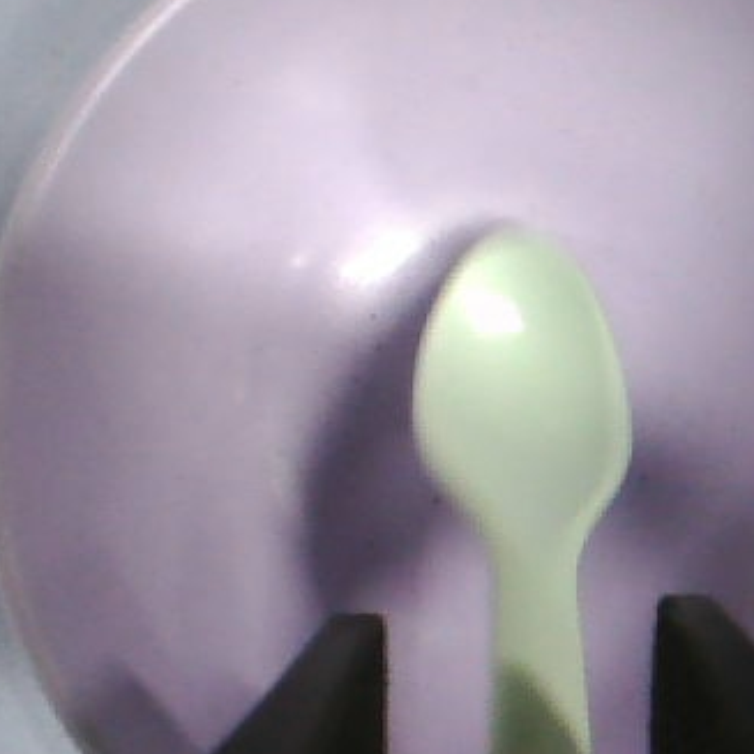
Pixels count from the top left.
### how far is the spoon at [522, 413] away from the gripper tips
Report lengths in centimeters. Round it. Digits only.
5

